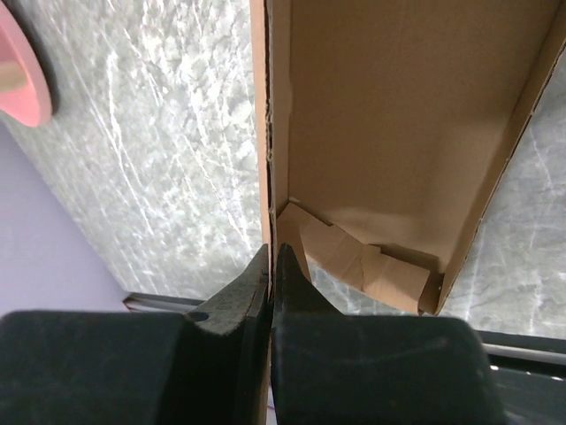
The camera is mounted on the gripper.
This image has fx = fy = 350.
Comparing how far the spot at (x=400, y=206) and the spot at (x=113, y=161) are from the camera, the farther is the spot at (x=113, y=161).
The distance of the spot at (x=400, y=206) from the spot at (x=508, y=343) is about 13 cm.
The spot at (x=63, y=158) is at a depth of 55 cm.
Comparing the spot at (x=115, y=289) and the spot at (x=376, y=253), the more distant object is the spot at (x=115, y=289).
